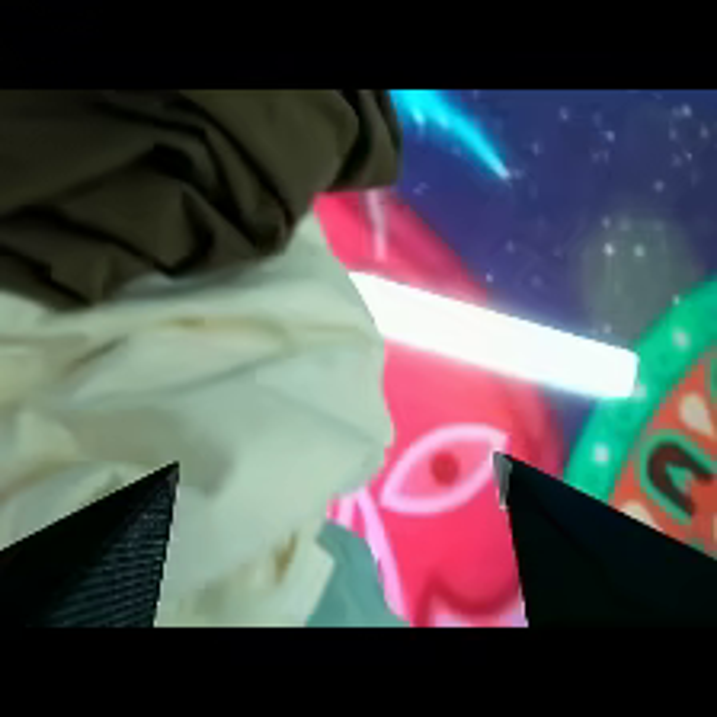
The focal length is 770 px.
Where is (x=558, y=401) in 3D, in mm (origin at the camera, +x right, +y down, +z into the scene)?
(135, 19, 463)

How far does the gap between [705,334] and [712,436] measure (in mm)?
65

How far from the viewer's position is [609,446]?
470mm

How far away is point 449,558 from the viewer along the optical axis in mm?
444

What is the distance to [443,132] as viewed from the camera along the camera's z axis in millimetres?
452

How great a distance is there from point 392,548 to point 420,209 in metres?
0.196

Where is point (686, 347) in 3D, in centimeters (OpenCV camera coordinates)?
(22.2, -1.5, 48.4)

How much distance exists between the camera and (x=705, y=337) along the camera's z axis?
48.8 centimetres

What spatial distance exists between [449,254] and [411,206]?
0.036m

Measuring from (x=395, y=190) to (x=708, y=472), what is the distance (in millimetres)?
265

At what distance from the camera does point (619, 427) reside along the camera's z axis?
18.59 inches

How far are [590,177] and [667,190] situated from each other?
0.054 metres

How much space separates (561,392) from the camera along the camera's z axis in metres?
0.464

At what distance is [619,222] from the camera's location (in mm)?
477

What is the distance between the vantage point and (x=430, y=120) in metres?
0.451

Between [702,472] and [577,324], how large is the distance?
125 mm

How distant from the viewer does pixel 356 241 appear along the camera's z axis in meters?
0.438

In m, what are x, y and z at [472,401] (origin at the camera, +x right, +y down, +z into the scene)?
(0.081, 0.018, 0.451)
